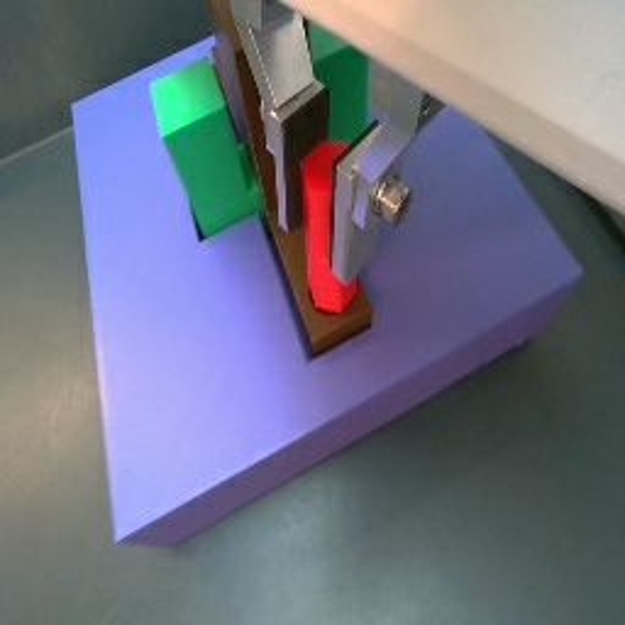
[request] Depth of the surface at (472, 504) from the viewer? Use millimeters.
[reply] 198
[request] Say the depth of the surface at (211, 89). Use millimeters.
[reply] 171
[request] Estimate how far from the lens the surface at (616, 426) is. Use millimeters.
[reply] 203
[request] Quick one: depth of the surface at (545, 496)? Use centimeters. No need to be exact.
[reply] 19
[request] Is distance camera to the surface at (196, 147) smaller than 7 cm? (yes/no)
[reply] No
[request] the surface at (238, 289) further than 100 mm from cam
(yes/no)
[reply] Yes
